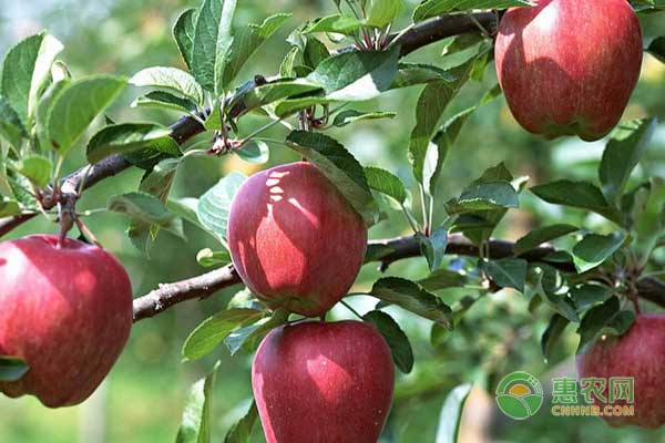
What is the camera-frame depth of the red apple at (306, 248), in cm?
118.2
